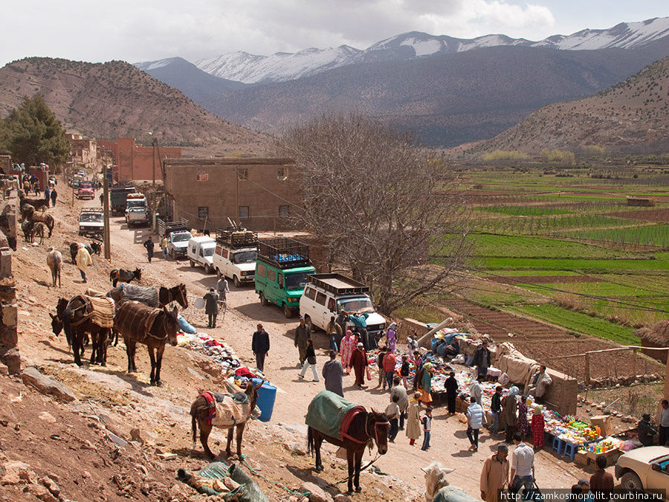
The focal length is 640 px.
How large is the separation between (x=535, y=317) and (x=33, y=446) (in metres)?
29.2

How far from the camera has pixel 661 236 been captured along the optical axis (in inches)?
2272

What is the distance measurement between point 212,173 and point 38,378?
32.2m

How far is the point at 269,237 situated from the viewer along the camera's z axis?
1342 inches

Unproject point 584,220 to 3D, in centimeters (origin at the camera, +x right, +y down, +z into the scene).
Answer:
(2581, -314, 6631)

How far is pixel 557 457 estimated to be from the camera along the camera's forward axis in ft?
42.9

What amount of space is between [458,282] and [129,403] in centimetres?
2194

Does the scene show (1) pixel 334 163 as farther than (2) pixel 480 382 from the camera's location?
Yes

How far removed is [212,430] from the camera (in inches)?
394

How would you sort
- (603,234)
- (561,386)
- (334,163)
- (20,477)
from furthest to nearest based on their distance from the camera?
(603,234), (334,163), (561,386), (20,477)

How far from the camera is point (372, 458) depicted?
11.4 meters

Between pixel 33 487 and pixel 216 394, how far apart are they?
3271mm

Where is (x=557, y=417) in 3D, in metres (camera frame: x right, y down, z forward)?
(5.00, 3.72, 14.38)

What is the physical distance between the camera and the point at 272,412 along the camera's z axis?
1265 cm

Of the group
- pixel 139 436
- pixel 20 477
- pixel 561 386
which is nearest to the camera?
pixel 20 477

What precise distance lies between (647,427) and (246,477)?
9637 mm

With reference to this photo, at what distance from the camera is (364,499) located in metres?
9.03

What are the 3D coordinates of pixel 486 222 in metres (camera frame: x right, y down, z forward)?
(15.48, -2.88, 65.44)

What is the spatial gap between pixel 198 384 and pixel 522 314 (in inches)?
942

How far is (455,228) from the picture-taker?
32.3 metres

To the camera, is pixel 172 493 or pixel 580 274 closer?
pixel 172 493

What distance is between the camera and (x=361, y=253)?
3073 centimetres
